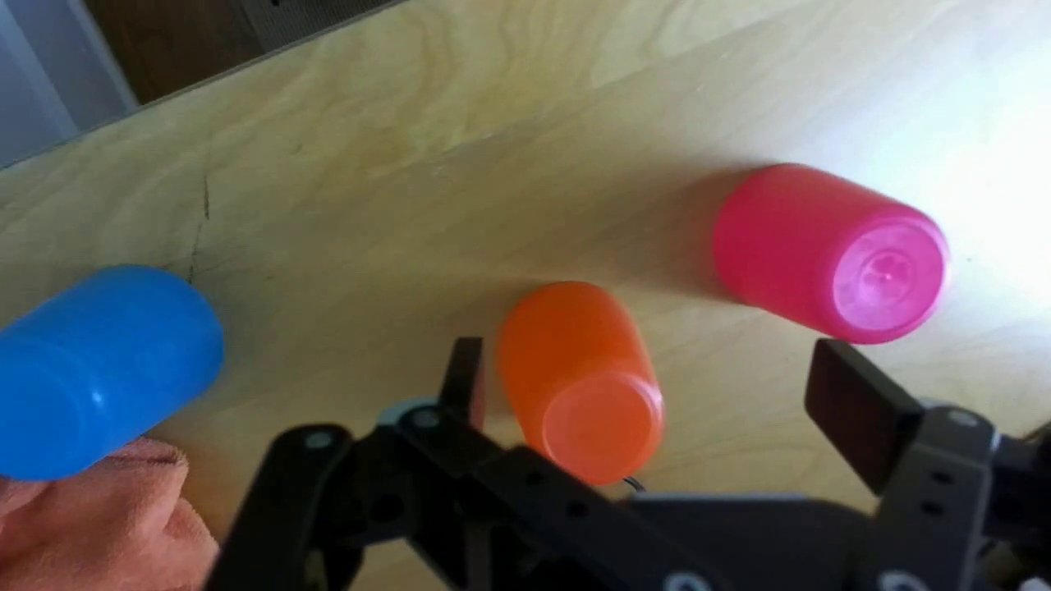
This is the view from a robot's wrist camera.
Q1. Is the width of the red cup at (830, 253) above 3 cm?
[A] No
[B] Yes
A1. B

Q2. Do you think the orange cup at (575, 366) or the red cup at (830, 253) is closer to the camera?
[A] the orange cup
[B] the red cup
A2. A

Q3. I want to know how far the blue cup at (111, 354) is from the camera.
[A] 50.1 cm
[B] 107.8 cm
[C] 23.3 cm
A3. C

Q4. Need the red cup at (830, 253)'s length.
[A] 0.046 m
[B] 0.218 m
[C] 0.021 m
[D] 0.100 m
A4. D

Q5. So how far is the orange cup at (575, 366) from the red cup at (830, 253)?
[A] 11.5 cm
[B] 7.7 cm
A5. A

